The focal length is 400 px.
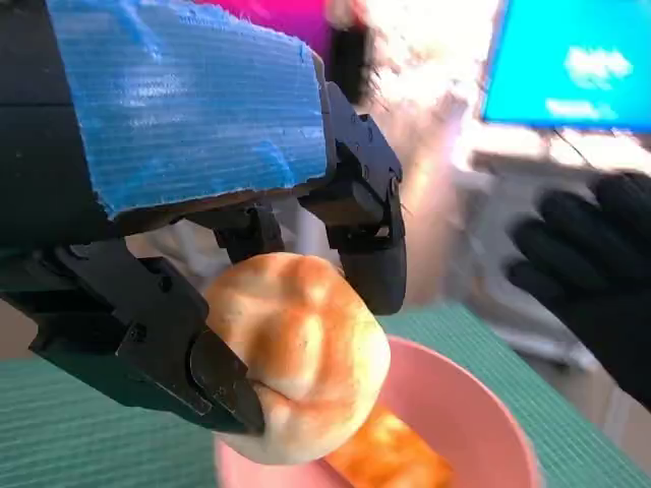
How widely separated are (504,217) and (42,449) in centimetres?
96.6

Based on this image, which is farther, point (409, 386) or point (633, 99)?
point (633, 99)

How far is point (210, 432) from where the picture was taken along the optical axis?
352 mm

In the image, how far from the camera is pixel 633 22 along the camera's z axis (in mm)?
982

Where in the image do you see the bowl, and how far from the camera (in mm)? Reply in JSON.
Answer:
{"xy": [478, 417], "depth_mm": 294}

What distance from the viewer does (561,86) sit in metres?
1.076

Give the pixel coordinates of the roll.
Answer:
(300, 350)

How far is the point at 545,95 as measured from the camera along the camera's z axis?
109.3 cm

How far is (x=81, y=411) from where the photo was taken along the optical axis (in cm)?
36.0

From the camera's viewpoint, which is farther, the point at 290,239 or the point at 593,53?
the point at 290,239

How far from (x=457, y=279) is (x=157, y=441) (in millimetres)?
907

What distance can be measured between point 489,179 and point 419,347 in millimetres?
730

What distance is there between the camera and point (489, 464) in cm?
27.0

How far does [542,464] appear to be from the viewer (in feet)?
1.142

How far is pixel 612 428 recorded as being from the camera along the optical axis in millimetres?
1067

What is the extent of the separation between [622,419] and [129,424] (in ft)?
4.230

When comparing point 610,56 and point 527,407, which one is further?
point 610,56

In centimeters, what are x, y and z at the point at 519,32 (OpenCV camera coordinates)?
(51.3, -56.5, 103.9)

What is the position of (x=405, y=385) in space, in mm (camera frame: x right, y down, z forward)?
(69, 118, 337)
